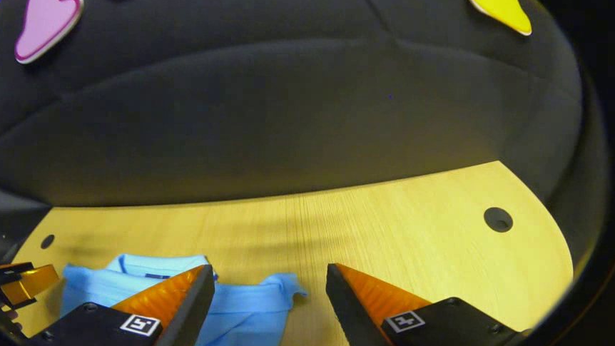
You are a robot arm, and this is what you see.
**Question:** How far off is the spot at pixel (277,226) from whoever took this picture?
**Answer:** 29.1cm

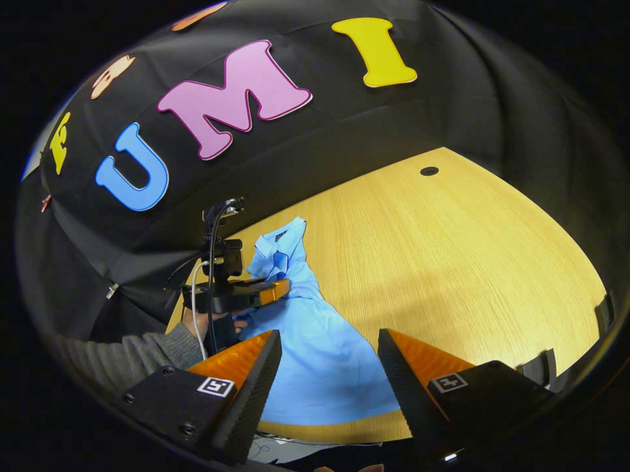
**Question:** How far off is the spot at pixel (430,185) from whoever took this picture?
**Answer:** 45.1cm

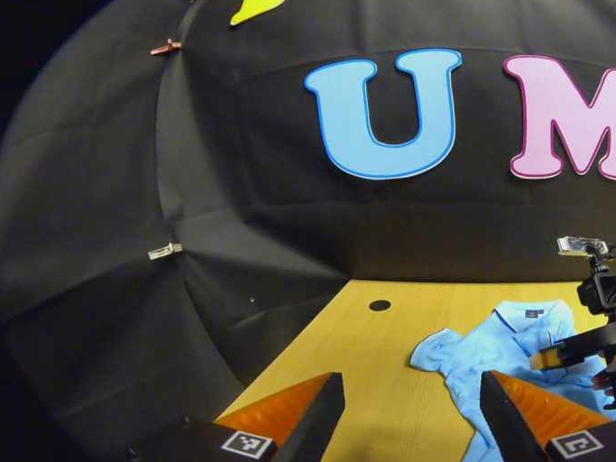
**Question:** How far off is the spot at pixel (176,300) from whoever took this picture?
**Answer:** 67.8cm

